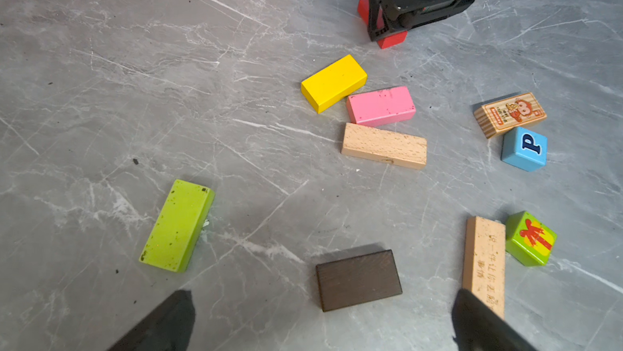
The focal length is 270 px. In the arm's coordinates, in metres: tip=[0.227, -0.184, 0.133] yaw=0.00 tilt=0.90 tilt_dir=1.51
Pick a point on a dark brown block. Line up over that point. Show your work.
Dark brown block: at (357, 279)
Spot straight below the gripper: (308, 295)
Offset right in the image ≈ 0.035 m
Offset up in the image ≈ 0.010 m
Image right, in the arm's axes = (cos(yaw), sin(yaw)) = (cos(0.00), sin(0.00)) = (1.000, 0.000)
Image up, in the arm's axes = (-sin(yaw), cos(yaw)) = (0.000, 1.000)
Move = offset right × image right + offset up × image up = 0.035 × (1.000, 0.000) + 0.010 × (0.000, 1.000) = (0.035, 0.010) m
New position = tip + move = (0.227, -0.184) + (0.035, 0.010) = (0.262, -0.174) m
Length of the move = √(0.035² + 0.010²) = 0.036 m
Lined up already (within 0.02 m)? 0.036 ≥ 0.02, so no
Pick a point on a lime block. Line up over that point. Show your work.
Lime block: at (178, 225)
Spot straight below the gripper: (308, 295)
Offset right in the image ≈ -0.099 m
Offset up in the image ≈ 0.046 m
Image right, in the arm's axes = (cos(yaw), sin(yaw)) = (cos(0.00), sin(0.00)) = (1.000, 0.000)
Image up, in the arm's axes = (-sin(yaw), cos(yaw)) = (0.000, 1.000)
Move = offset right × image right + offset up × image up = -0.099 × (1.000, 0.000) + 0.046 × (0.000, 1.000) = (-0.099, 0.046) m
New position = tip + move = (0.227, -0.184) + (-0.099, 0.046) = (0.128, -0.138) m
Length of the move = √((-0.099)² + 0.046²) = 0.109 m
Lined up already (within 0.02 m)? 0.109 ≥ 0.02, so no
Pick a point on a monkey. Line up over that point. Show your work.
Monkey: at (514, 111)
Spot straight below the gripper: (308, 295)
Offset right in the image ≈ 0.199 m
Offset up in the image ≈ 0.149 m
Image right, in the arm's axes = (cos(yaw), sin(yaw)) = (cos(0.00), sin(0.00)) = (1.000, 0.000)
Image up, in the arm's axes = (-sin(yaw), cos(yaw)) = (0.000, 1.000)
Move = offset right × image right + offset up × image up = 0.199 × (1.000, 0.000) + 0.149 × (0.000, 1.000) = (0.199, 0.149) m
New position = tip + move = (0.227, -0.184) + (0.199, 0.149) = (0.426, -0.035) m
Length of the move = √(0.199² + 0.149²) = 0.249 m
Lined up already (within 0.02 m)? 0.249 ≥ 0.02, so no
